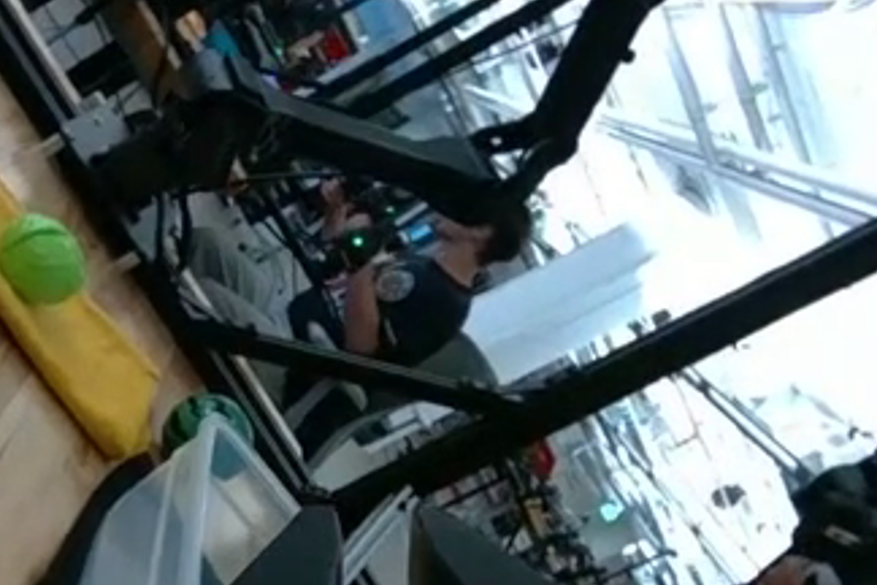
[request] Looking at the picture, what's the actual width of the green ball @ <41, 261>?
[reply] approx. 1.8 in
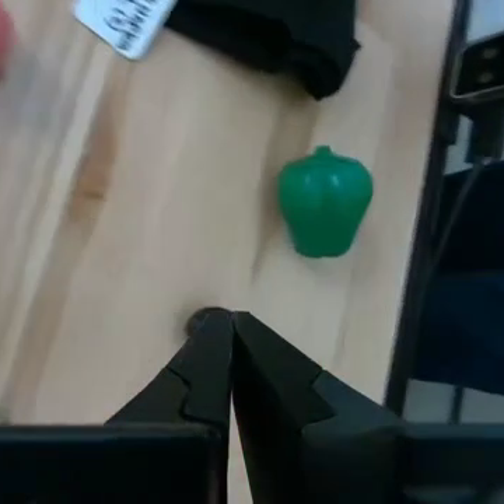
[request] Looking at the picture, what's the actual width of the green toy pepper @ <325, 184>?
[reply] approx. 1.8 in
